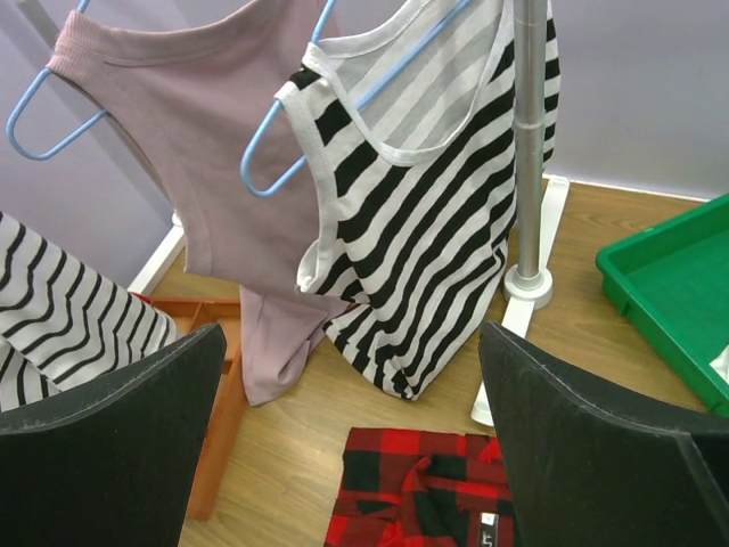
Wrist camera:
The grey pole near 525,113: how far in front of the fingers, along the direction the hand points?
0.251 m along the approach axis.
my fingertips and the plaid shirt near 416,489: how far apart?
0.334 m, roughly.
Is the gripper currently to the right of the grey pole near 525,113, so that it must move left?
no
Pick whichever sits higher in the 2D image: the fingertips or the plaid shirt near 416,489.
In the 2D image, the fingertips appear higher than the plaid shirt near 416,489.
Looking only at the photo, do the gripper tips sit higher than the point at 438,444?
Yes.
